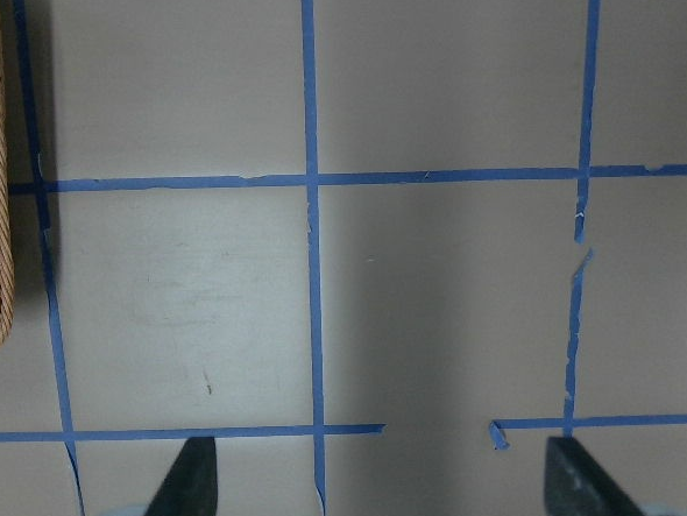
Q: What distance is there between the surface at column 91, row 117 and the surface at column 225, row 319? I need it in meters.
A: 0.211
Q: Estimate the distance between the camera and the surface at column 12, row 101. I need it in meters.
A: 0.455
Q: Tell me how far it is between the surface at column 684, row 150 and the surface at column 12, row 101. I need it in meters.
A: 0.585
